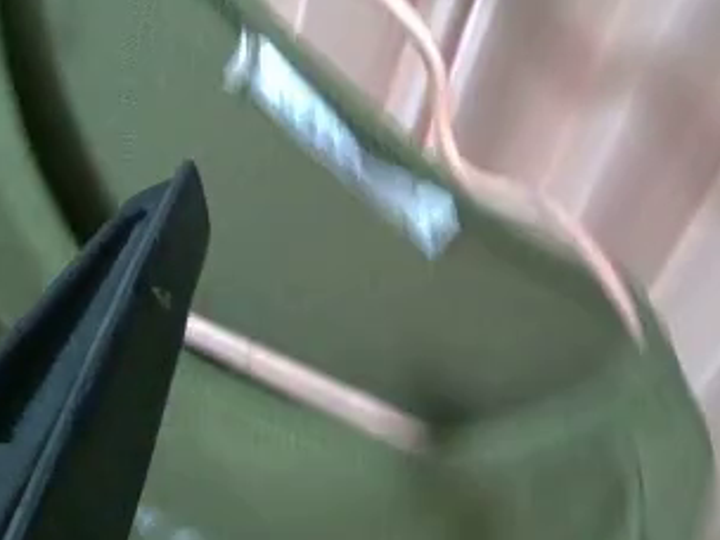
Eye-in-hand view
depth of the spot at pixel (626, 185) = 62.9 centimeters
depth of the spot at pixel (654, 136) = 59.2 centimeters
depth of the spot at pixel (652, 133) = 59.2 centimeters
